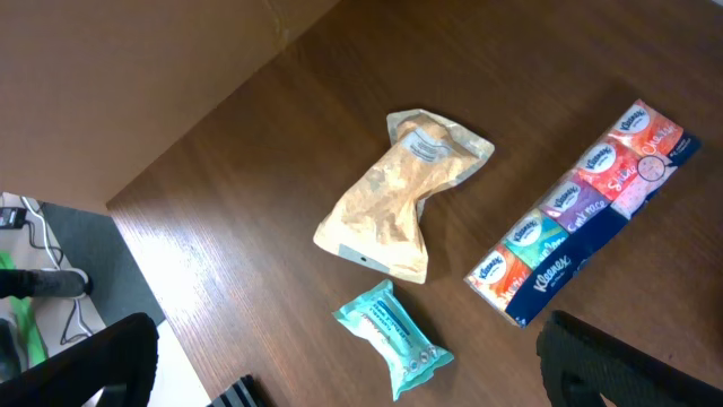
- With x right, y down, z forward as the camera axes, give the position of the tan pouch relative to the gripper's fingertips in centimetres.
= [0.7, 0.0, 35.3]
- In centimetres, how far is the teal packet from the fingertips along x, y and z, given camera axes x right, y down, z forward? Positive values mean it lies in that axis's positive direction from the fingertips.
= [1.6, 9.1, 31.3]
